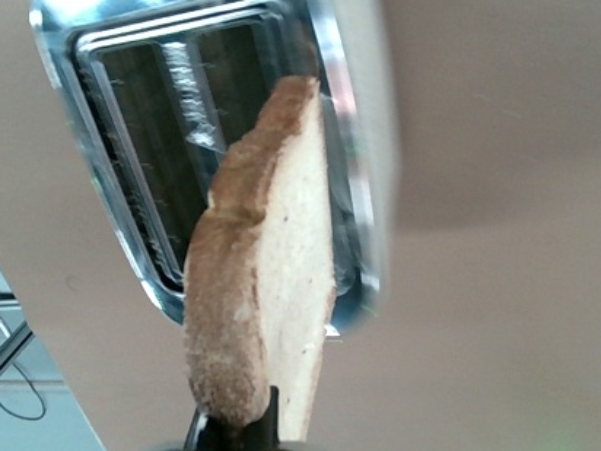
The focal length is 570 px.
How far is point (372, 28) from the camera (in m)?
0.37
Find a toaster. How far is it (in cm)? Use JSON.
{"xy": [181, 2], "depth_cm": 24.9}
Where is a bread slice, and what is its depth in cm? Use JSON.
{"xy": [260, 289], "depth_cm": 13.5}
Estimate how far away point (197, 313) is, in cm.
13.4
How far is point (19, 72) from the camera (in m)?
0.50
